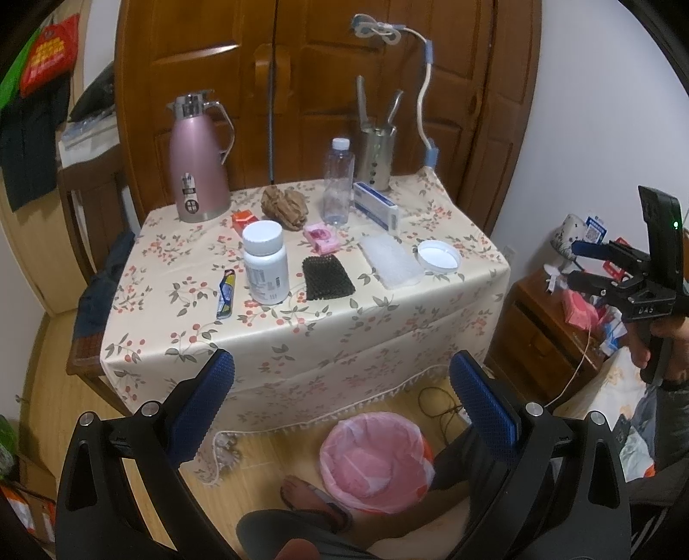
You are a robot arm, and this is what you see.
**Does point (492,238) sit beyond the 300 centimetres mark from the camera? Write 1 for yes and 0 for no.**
0

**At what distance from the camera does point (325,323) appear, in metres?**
0.370 metres

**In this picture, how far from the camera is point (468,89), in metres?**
0.697 metres

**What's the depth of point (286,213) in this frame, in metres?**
0.487 metres

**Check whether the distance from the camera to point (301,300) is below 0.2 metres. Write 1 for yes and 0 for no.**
0

